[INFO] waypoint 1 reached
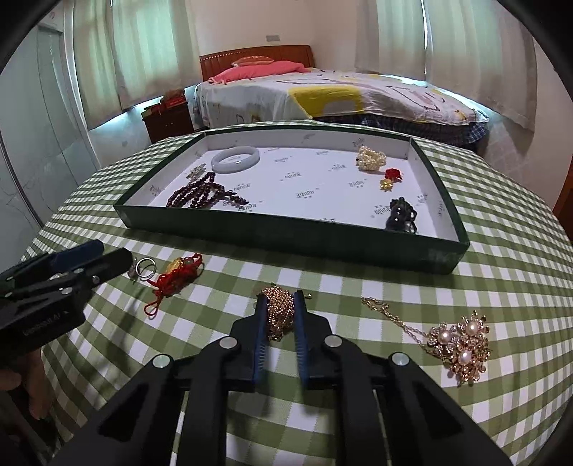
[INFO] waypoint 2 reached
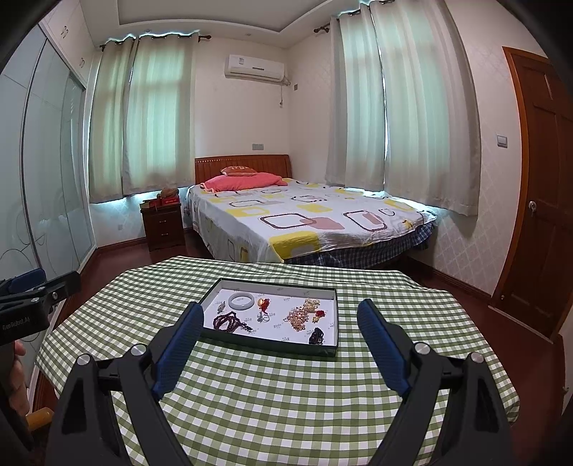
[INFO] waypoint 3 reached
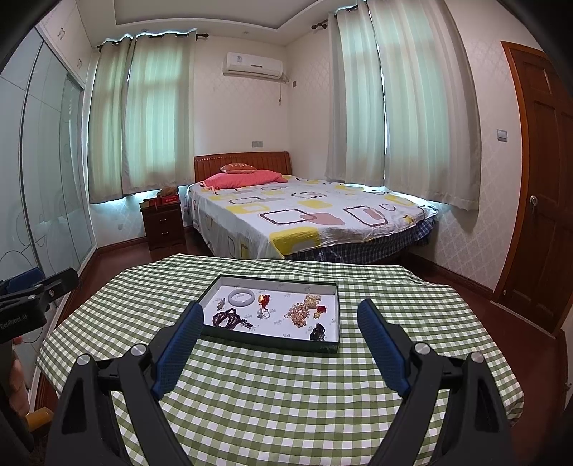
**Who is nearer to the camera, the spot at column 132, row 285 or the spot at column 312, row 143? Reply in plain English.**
The spot at column 132, row 285, I think.

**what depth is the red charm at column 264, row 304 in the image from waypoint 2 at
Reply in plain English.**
Roughly 56.0 centimeters.

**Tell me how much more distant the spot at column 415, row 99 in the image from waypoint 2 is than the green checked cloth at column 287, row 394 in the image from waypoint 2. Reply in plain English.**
89.8 centimeters more distance.

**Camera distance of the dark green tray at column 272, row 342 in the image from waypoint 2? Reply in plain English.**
About 39.9 centimeters from the camera.

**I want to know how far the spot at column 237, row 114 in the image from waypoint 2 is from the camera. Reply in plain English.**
I'd say 254.8 centimeters.

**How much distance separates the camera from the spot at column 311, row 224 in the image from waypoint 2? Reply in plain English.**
100.5 centimeters from the camera.

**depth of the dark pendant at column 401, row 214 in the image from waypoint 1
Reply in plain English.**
Roughly 15.8 centimeters from the viewpoint.

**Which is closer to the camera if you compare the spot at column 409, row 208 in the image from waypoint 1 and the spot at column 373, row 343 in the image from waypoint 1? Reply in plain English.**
the spot at column 373, row 343 in the image from waypoint 1

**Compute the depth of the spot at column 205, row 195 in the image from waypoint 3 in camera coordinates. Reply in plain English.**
About 184.4 centimeters.

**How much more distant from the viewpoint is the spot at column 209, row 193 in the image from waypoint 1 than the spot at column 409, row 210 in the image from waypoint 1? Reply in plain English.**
That's about 7.6 centimeters.

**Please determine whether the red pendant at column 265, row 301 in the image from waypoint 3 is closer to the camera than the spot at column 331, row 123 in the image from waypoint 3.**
Yes

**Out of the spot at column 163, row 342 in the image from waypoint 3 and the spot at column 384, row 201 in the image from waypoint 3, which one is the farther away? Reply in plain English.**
It would be the spot at column 384, row 201 in the image from waypoint 3.

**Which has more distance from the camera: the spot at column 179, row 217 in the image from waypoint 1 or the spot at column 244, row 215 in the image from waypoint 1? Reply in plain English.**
The spot at column 179, row 217 in the image from waypoint 1 sits farther back.

